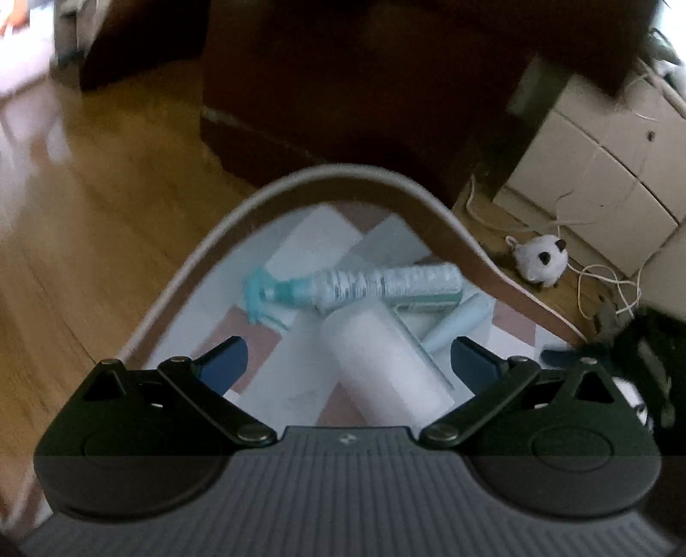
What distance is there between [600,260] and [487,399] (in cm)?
57.5

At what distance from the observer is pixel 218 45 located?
11.24 inches

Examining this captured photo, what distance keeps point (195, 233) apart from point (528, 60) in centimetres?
39.0

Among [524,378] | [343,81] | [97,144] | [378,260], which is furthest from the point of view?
[97,144]

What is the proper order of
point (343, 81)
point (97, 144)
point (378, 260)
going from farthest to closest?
1. point (97, 144)
2. point (378, 260)
3. point (343, 81)

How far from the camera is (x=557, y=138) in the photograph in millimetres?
379

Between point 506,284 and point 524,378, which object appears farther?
point 506,284

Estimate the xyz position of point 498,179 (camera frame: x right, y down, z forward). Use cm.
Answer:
(26.6, -18.3, 50.7)

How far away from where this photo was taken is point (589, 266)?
47.5cm

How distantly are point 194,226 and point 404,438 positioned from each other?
376 millimetres

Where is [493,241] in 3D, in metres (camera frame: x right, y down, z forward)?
(0.230, -0.065, 0.472)

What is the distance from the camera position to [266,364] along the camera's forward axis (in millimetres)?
277

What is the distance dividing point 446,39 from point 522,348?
358mm

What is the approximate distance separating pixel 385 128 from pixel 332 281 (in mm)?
157

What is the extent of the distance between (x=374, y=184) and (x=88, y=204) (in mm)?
408

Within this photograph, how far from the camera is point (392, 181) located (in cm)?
29.8

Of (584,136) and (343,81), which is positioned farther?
(584,136)

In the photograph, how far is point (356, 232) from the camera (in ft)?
1.06

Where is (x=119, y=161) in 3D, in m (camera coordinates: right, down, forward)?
(-0.385, -0.201, 0.401)

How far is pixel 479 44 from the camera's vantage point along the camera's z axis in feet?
0.61

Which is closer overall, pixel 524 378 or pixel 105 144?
pixel 524 378

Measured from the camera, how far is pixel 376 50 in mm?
229

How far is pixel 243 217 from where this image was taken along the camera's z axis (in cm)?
32.2
